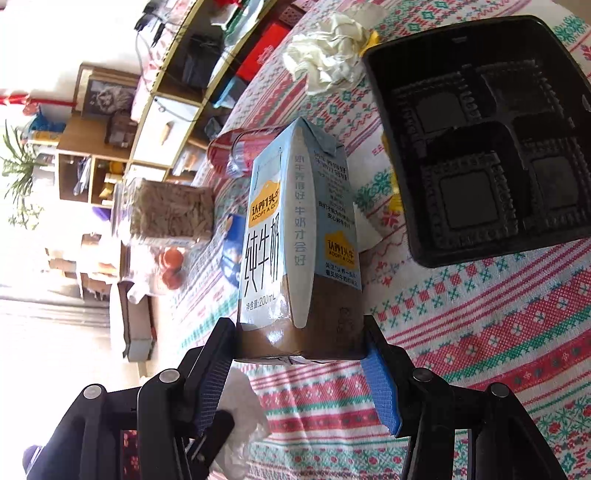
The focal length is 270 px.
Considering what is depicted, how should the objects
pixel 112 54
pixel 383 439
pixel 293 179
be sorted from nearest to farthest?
pixel 293 179 → pixel 383 439 → pixel 112 54

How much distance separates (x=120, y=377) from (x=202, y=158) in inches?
91.39

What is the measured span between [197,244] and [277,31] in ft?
2.990

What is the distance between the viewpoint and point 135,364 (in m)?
2.253

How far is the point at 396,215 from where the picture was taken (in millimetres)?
173

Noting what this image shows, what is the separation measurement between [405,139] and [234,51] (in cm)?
98.3

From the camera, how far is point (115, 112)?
1043mm

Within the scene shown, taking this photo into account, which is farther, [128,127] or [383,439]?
[128,127]

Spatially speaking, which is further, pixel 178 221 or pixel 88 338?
pixel 88 338

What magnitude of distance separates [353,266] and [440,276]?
0.084 metres

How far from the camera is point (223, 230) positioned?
351 millimetres

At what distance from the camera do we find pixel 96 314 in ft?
7.086

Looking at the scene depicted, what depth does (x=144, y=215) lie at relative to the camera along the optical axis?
32.5cm

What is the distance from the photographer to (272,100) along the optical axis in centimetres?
29.7

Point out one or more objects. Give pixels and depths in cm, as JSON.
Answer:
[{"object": "black compartment tray", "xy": [479, 136], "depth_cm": 9.5}, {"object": "small blue-and-white milk carton", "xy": [295, 236], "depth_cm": 8.9}]

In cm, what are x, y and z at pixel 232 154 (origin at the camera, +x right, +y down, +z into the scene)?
(-6.5, -9.7, 26.3)

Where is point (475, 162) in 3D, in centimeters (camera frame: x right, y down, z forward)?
(7.9, -3.9, 9.8)

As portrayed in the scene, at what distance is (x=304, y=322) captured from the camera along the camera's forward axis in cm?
7.8
